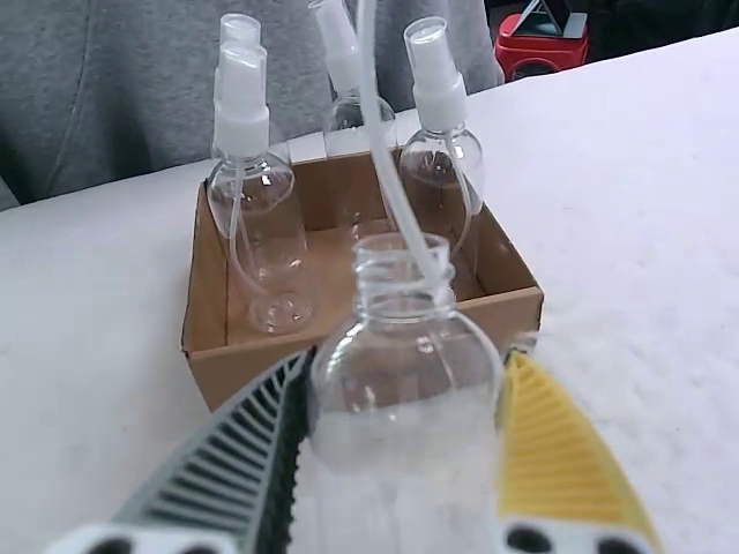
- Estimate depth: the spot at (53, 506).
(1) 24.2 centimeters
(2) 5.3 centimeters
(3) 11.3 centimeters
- (1) 24.2 centimeters
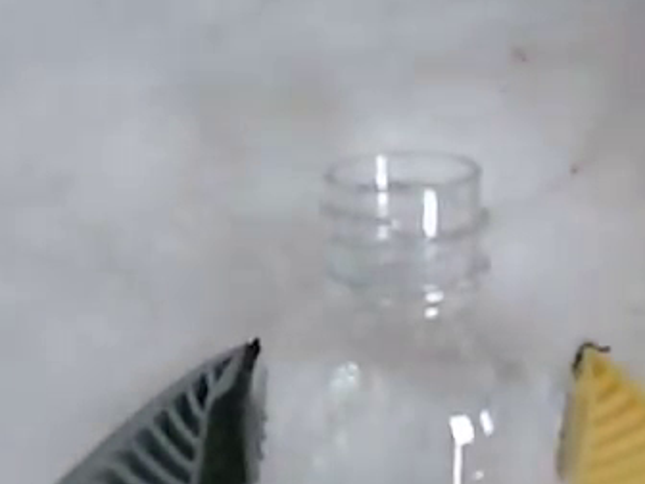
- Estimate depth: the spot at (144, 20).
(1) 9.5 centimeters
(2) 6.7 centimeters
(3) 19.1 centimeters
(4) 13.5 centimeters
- (4) 13.5 centimeters
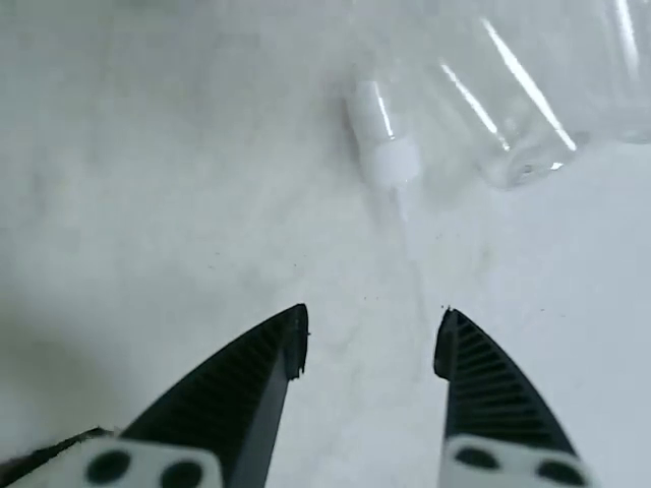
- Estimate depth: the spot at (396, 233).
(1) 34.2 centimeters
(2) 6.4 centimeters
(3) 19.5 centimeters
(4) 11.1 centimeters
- (3) 19.5 centimeters
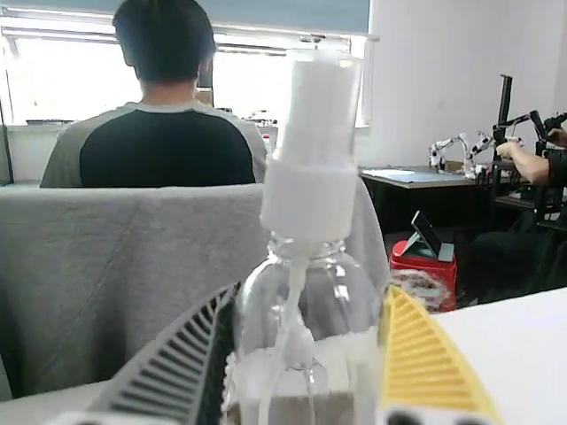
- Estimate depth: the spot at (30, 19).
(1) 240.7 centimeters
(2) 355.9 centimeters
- (1) 240.7 centimeters
